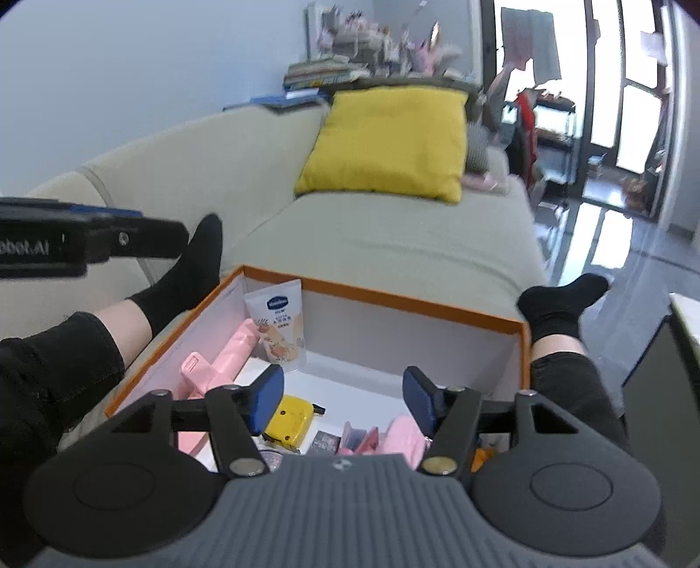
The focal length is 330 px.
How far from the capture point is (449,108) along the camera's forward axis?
0.860 metres

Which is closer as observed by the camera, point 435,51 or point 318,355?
point 318,355

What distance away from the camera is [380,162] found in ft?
2.811

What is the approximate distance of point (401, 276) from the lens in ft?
1.803

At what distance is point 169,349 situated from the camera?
27.2 cm

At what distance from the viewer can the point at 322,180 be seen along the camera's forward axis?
92.0cm

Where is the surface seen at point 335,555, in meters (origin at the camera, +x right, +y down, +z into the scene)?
(-0.002, 0.035, 0.037)

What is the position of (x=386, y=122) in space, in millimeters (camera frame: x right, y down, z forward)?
(115, -565, 895)

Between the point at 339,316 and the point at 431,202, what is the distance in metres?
0.579

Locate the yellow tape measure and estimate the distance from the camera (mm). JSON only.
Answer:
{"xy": [290, 420], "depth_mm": 308}

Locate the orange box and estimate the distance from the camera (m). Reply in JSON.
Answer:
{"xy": [437, 308], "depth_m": 0.285}

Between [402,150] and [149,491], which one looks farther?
[402,150]

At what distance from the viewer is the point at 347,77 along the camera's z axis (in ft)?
4.045

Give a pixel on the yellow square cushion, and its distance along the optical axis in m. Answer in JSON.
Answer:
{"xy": [385, 140], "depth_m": 0.879}

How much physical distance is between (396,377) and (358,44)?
6.822 ft

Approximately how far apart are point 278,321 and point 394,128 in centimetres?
80.8

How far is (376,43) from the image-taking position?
5.179 ft

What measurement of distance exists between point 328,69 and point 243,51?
42.8cm

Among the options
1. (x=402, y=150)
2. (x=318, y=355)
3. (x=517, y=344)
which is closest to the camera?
(x=517, y=344)

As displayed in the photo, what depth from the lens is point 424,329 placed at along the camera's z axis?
30.4 cm
